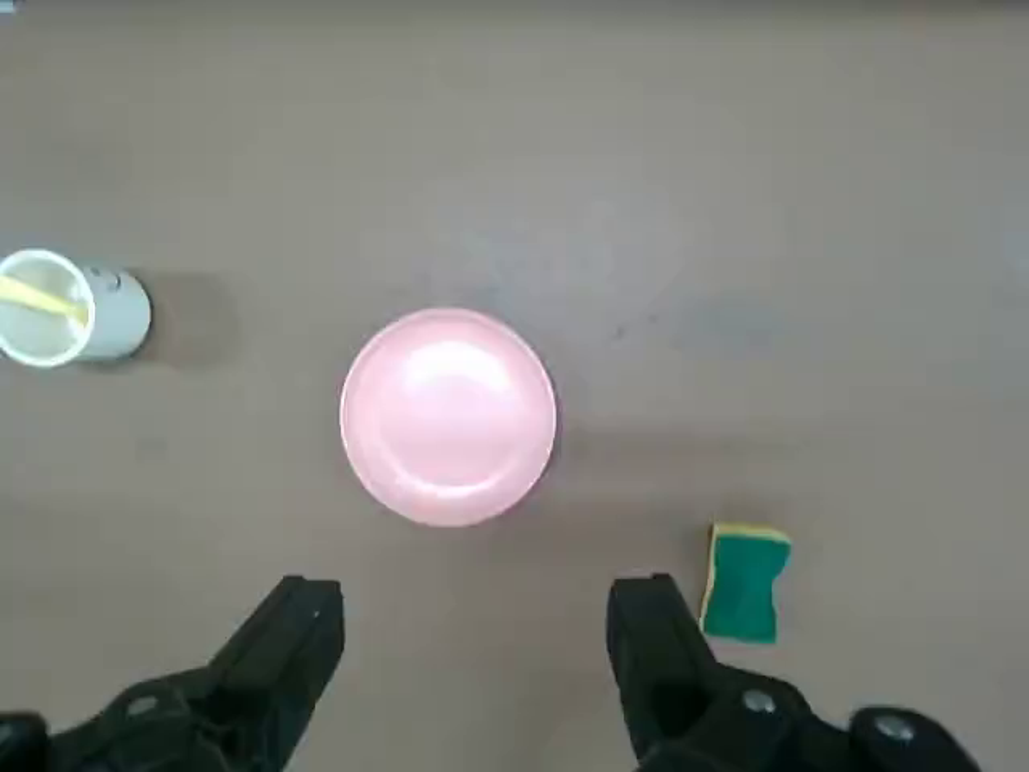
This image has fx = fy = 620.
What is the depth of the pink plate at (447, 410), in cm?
57.4
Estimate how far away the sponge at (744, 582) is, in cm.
56.5
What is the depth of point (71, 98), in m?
0.590
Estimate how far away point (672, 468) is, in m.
0.588
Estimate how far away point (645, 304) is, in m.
0.577
